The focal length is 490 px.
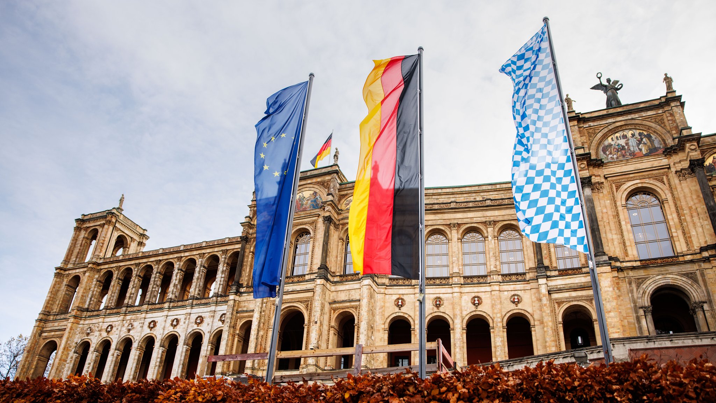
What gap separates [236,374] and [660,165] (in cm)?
3014

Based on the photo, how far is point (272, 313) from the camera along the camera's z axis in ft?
111

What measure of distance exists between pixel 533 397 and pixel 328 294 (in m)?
26.0

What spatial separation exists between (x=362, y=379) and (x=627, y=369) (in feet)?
14.9

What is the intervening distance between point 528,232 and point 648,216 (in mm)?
20651

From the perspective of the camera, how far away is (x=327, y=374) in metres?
21.1

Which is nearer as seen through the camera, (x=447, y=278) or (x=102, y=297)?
(x=447, y=278)

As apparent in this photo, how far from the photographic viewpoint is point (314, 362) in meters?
30.3

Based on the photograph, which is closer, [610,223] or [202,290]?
[610,223]

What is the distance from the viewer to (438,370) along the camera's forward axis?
12773 millimetres

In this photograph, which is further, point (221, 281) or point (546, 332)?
point (221, 281)

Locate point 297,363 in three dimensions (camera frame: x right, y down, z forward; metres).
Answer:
(-4.31, 11.50, 34.66)

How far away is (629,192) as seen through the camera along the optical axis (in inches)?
1181

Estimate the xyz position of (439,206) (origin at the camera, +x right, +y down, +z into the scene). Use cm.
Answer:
(585, 39, 3484)

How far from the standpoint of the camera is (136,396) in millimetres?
11820

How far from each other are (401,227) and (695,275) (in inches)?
843

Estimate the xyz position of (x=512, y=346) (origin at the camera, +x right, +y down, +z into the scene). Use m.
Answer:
(10.30, 9.69, 32.56)

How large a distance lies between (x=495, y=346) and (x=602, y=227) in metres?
9.54

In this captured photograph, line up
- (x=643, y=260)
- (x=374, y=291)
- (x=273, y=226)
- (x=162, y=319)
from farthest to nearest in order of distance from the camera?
(x=162, y=319) → (x=374, y=291) → (x=643, y=260) → (x=273, y=226)

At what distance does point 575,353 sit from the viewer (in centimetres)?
1720

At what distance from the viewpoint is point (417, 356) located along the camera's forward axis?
30.8 meters

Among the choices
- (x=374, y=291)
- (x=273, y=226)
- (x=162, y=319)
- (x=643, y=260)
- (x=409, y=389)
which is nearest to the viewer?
(x=409, y=389)

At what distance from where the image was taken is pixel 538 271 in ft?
98.1
